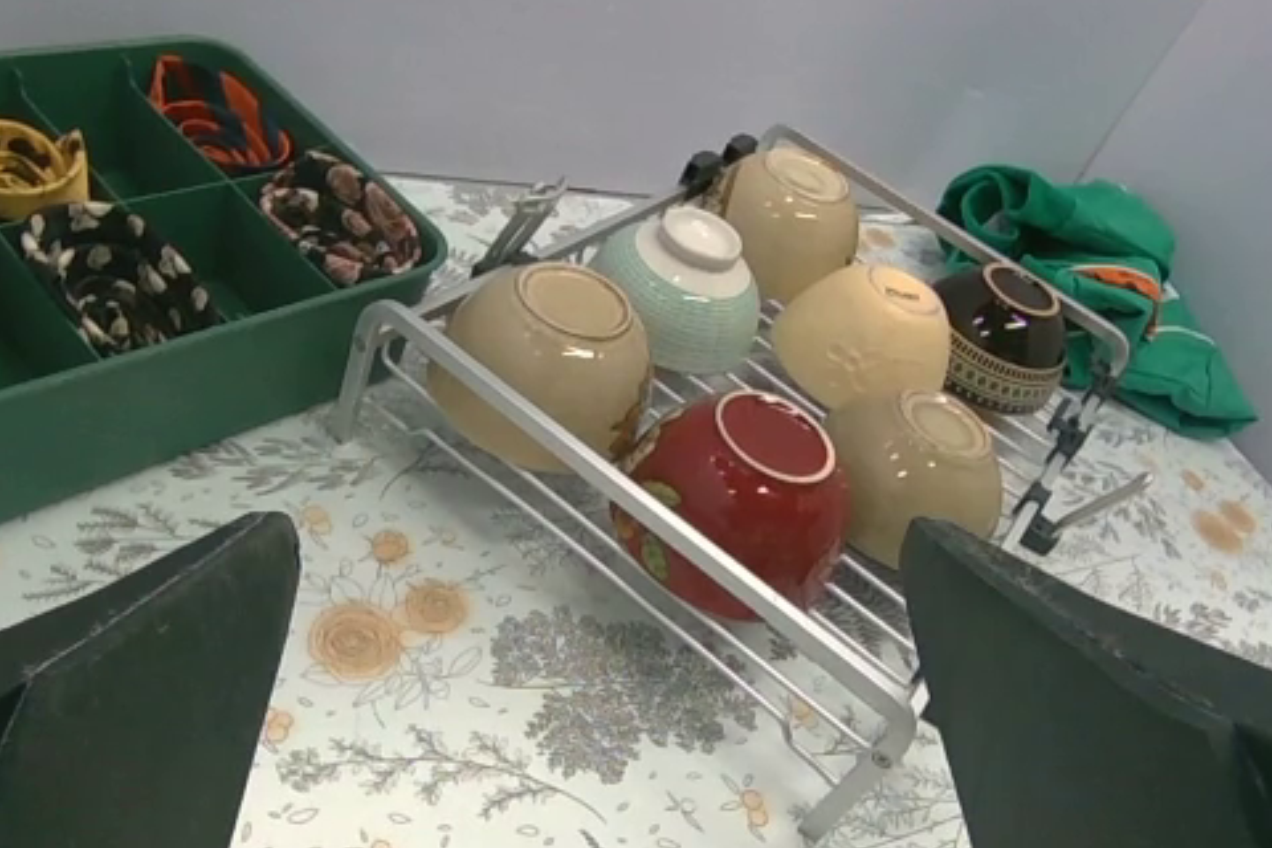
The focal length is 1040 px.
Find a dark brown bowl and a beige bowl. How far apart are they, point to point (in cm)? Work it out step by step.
Dark brown bowl: pixel (1003, 311), depth ≈ 65.4 cm
Beige bowl: pixel (859, 332), depth ≈ 59.7 cm
Offset across the image ≈ 10.6 cm
Depth offset = 65.4 - 59.7 = 5.7 cm
Total distance = √(offset across the image² + depth offset²) = √(10.6² + 5.7²) = 12.0 cm
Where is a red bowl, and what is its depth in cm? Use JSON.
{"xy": [743, 465], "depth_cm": 44.8}
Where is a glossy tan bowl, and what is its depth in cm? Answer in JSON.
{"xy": [912, 451], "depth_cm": 51.3}
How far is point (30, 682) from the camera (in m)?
0.084
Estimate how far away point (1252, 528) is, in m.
0.751
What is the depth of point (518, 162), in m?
0.780
